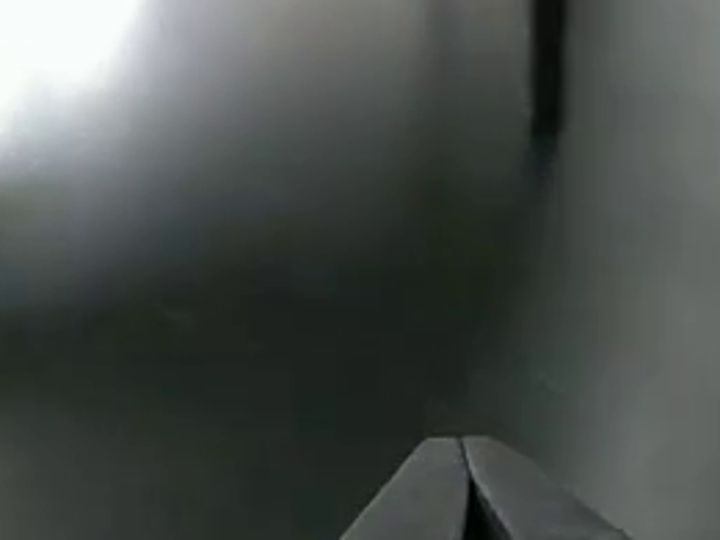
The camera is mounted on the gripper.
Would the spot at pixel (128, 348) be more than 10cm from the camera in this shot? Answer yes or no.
Yes
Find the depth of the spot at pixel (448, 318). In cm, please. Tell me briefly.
25.9cm from the camera.
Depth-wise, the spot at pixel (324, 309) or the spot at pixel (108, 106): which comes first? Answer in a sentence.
It's the spot at pixel (324, 309).
